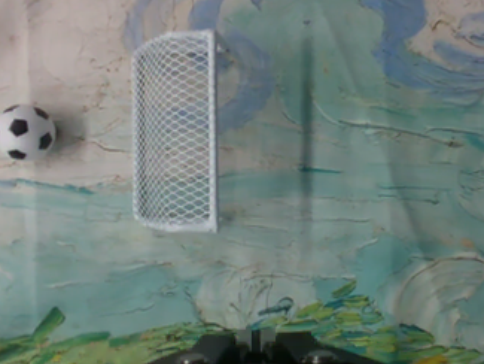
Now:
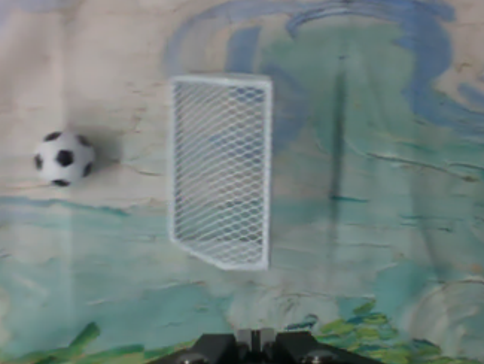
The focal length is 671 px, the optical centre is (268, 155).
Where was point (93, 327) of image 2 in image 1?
[56, 312]
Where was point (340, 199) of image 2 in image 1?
[311, 170]
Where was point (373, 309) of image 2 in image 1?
[353, 291]
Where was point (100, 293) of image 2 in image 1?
[65, 275]
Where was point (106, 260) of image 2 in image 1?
[71, 240]
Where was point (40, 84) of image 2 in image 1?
[7, 63]
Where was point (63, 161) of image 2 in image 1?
[17, 131]
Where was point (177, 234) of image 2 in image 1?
[141, 212]
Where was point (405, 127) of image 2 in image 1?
[378, 91]
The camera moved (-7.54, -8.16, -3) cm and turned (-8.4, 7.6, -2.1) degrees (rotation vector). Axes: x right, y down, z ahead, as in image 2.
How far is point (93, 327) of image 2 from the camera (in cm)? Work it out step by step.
Same point in image 1: (56, 312)
Lens distortion: small
Without the rotation = (56, 312) rotated by (8.4, -7.6, 2.1) degrees = (-45, 207)
Shift in x = -45 - 93 = -138 px
Pixels from centre = -45 - 268 = -313 px
Depth = (focal length · move right - pixels from centre · move ahead) / shift = (671 · (-7.54) - (-313) · (-3)) / (-138) = (-5059.34 - 939) / (-138) = -5998.34 / (-138) = 43.5 cm
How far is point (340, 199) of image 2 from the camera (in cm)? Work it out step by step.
Same point in image 1: (311, 170)
Lens distortion: small
Without the rotation = (311, 170) rotated by (8.4, -7.6, 2.1) degrees = (223, 71)
Shift in y = 71 - 199 = -128 px
Pixels from centre = 71 - 155 = -84 px
Depth = (focal length · move down - pixels from centre · move ahead) / shift = (671 · (-8.16) - (-84) · (-3)) / (-128) = (-5475.36 - 252) / (-128) = -5727.36 / (-128) = 44.7 cm
